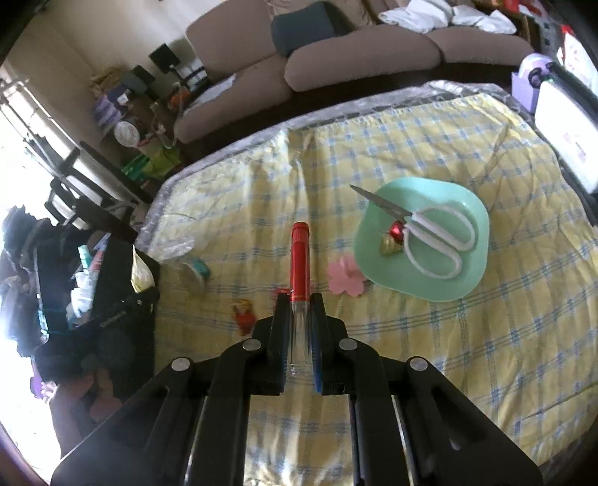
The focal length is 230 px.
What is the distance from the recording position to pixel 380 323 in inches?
7.49

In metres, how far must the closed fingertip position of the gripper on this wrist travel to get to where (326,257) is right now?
0.123

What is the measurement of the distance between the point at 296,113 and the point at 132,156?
1.422 m

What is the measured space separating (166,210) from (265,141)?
0.912ft

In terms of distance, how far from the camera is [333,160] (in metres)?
0.322

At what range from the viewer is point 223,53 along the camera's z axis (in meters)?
1.027

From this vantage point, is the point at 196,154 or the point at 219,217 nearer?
the point at 219,217

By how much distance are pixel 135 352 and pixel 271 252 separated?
258 millimetres

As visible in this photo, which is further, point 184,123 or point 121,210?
point 121,210

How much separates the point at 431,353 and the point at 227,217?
1.080 ft

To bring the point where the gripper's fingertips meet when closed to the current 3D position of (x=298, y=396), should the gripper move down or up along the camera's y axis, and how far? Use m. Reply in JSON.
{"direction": "down", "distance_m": 0.110}

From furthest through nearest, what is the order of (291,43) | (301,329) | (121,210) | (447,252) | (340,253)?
(121,210), (291,43), (340,253), (447,252), (301,329)

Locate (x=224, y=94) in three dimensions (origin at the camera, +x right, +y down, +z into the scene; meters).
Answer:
(-0.333, -0.659, 0.851)

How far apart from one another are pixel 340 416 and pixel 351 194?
0.246 meters

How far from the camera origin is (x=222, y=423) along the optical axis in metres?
0.041

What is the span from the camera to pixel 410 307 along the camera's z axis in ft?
0.607

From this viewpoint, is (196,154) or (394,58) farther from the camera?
(196,154)

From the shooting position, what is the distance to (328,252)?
24.9 cm

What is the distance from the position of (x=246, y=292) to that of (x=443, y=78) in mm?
1022

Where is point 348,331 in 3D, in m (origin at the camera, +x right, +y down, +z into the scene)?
(0.047, 0.084, 0.198)

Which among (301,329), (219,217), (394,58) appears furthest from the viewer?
(394,58)

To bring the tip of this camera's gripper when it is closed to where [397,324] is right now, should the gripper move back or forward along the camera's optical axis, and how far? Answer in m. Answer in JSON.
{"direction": "forward", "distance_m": 0.054}

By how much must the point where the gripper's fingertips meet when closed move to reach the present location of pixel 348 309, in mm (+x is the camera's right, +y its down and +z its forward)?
(47, 29, 80)

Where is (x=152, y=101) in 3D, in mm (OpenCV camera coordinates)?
(-1126, -1079, 1281)

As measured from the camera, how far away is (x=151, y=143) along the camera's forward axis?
3.656ft

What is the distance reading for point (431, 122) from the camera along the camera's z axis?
0.928 ft

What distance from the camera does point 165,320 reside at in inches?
11.88
